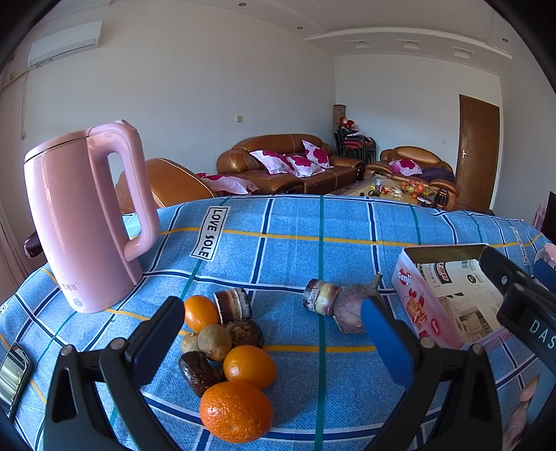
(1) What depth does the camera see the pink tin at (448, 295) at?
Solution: Roughly 195 millimetres
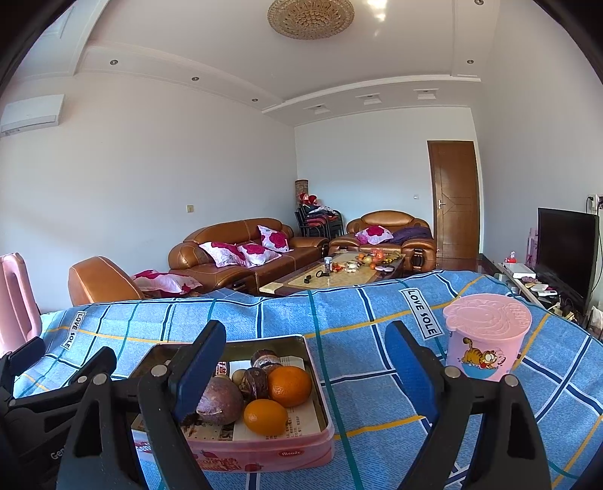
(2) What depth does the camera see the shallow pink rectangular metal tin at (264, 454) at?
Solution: Roughly 121 millimetres
